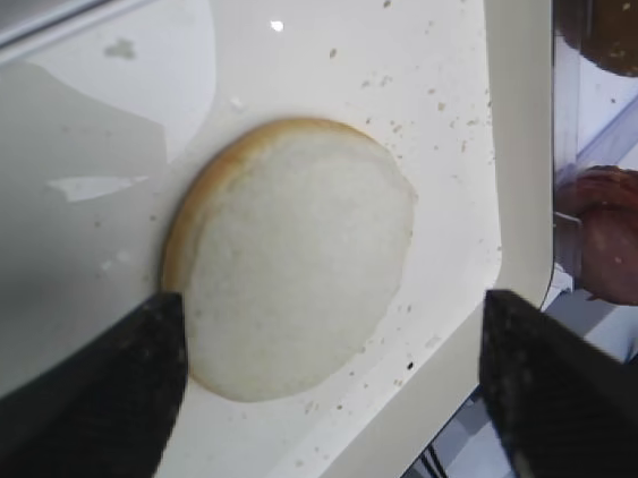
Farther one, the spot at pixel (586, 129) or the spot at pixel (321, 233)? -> the spot at pixel (586, 129)
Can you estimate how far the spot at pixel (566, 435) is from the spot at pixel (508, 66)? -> 17.4 centimetres
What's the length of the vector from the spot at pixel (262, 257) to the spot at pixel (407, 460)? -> 13.9 centimetres
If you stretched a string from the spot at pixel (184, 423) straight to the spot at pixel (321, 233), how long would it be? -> 7.6 centimetres
